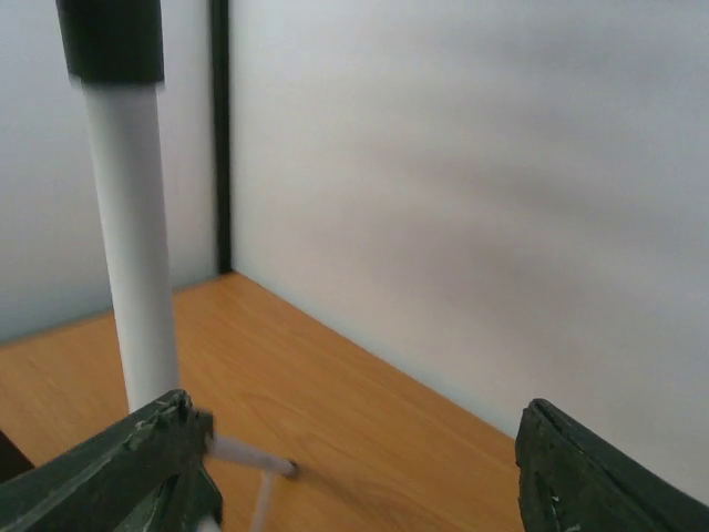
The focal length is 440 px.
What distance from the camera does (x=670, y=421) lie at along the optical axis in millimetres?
446

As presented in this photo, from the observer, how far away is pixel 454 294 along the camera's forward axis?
58.6 centimetres

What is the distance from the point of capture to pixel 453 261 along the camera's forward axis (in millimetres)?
574

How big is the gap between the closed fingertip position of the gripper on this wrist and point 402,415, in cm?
52.3

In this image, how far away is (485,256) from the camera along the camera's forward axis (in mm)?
542

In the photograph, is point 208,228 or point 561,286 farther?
point 208,228

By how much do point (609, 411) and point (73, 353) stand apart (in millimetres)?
713

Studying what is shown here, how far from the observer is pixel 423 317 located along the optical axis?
24.82 inches

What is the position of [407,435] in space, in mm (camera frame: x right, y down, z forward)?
(68, 220, 555)

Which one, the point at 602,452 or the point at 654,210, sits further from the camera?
the point at 654,210

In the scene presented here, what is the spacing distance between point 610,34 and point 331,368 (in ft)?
1.741

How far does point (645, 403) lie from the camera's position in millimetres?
458

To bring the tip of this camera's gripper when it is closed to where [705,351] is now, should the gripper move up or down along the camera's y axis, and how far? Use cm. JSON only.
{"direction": "down", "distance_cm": 5.2}

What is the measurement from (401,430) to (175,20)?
73.7cm

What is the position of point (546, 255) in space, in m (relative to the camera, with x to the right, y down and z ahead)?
(0.219, -0.010, 0.490)

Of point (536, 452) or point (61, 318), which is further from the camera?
point (61, 318)

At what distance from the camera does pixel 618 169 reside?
0.423 metres

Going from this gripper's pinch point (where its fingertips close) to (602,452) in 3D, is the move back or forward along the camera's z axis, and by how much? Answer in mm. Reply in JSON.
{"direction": "back", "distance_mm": 28}

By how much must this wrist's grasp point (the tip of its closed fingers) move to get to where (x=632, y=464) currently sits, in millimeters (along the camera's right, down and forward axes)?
(40, -2, -31)

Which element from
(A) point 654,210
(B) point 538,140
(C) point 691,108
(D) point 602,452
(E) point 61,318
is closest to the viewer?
(D) point 602,452

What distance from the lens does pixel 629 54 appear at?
39.5 centimetres

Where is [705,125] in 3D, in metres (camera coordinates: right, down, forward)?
(0.304, -0.120, 0.372)

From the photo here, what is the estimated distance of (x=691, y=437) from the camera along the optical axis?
1.434 feet

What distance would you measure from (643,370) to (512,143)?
280mm

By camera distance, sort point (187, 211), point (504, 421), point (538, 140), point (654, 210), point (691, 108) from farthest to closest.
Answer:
1. point (187, 211)
2. point (504, 421)
3. point (538, 140)
4. point (654, 210)
5. point (691, 108)

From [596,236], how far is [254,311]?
557 mm

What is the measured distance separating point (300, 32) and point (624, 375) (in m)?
0.630
